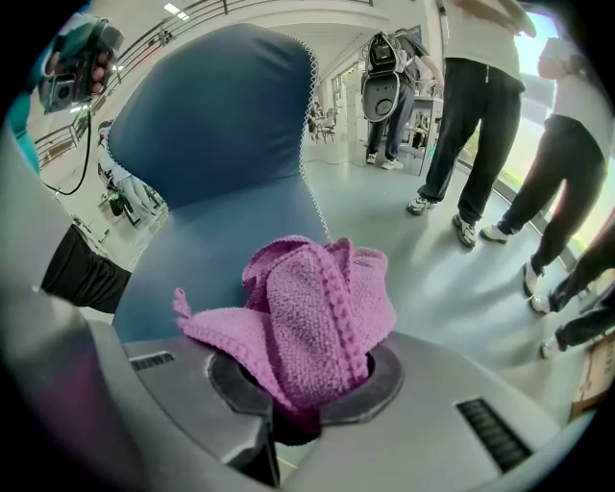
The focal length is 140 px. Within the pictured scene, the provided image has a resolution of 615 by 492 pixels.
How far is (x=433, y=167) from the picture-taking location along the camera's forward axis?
0.62 m

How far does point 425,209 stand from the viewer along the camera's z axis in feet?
2.62

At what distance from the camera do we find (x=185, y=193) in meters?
0.28

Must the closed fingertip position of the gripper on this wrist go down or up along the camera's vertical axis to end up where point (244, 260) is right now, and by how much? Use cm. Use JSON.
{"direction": "up", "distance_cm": 3.0}

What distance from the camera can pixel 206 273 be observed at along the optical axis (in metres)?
0.17

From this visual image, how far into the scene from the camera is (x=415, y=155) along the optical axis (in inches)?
50.41

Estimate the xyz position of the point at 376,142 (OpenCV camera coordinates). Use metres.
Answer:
(0.791, -1.190, 1.423)

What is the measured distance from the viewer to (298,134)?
9.82 inches

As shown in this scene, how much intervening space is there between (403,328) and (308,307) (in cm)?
59.3

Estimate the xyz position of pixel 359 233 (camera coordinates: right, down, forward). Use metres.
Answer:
(0.282, -0.051, 0.780)

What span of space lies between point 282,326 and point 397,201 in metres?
1.15

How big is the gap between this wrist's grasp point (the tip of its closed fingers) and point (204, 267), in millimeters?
163

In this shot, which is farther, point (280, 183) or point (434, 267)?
point (434, 267)

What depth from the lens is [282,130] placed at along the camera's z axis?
0.785ft

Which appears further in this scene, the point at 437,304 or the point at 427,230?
the point at 427,230

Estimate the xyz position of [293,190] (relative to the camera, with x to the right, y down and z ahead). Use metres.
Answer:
(-0.031, -0.103, 0.273)

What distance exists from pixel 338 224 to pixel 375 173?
88.1 cm

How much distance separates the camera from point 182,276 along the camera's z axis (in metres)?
0.17

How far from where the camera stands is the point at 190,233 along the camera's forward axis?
0.762 feet

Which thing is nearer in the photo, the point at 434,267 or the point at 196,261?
the point at 196,261

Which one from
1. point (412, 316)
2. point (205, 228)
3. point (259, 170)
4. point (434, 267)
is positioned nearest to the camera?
point (205, 228)

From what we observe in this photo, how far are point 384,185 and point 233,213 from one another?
124.5 centimetres

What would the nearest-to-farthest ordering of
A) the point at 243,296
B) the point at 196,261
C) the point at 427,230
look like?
1. the point at 243,296
2. the point at 196,261
3. the point at 427,230

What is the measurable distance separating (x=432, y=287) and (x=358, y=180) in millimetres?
1046

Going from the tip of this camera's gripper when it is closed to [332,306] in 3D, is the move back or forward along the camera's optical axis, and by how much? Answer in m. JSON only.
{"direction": "back", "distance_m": 0.045}

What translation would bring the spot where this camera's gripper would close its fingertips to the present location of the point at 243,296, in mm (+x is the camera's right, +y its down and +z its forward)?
(-67, 7, 43)

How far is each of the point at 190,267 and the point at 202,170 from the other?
21.8 centimetres
